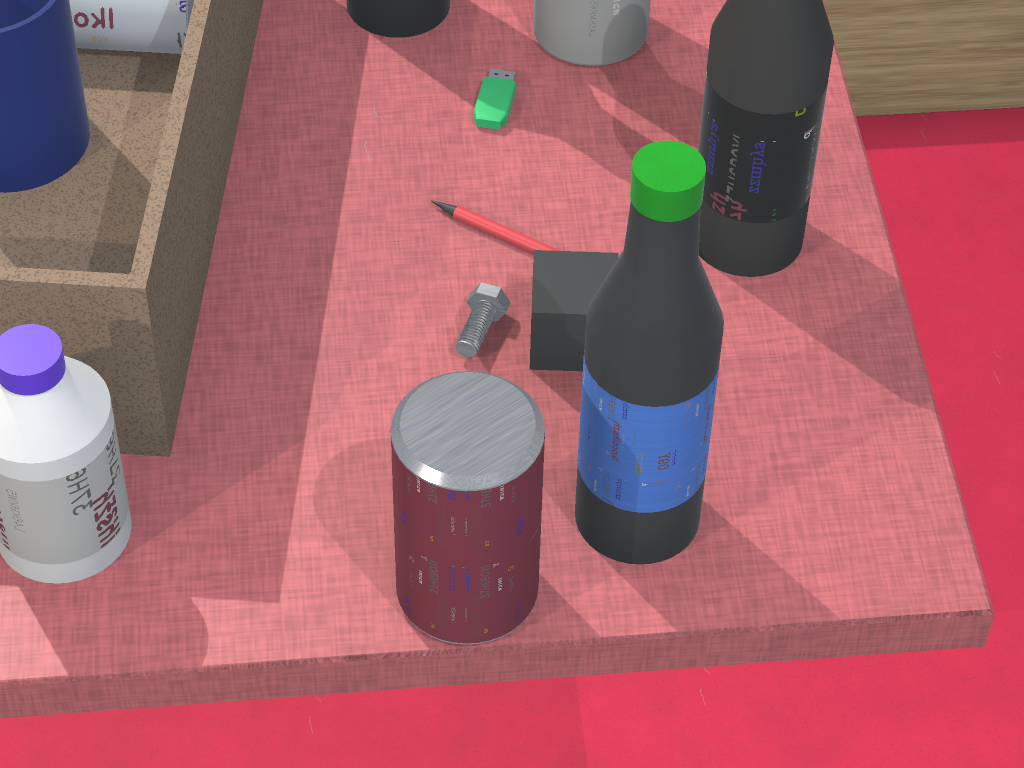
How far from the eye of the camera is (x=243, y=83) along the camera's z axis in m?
1.33

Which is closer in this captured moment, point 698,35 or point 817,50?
point 817,50

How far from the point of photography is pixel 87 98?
1.33 meters

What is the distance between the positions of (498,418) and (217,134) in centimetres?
30.5

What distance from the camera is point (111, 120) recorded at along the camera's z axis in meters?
1.31

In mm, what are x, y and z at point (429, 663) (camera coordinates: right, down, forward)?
(-38, 128, 1100)

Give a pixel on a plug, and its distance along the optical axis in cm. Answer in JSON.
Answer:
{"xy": [495, 99], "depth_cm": 132.4}

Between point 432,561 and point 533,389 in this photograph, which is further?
point 533,389

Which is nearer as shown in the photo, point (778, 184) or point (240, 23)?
point (778, 184)

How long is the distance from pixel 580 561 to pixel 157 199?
0.26 meters

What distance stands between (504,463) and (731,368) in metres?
0.23

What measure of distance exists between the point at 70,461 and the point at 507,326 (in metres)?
0.26

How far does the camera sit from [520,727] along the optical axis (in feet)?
6.50

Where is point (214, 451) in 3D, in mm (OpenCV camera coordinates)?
(-145, 33, 1168)

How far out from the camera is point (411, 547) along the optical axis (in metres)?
1.05

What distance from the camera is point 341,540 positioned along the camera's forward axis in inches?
44.66

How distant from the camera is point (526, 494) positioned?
3.370 ft

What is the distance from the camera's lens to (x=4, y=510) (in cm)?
108.2
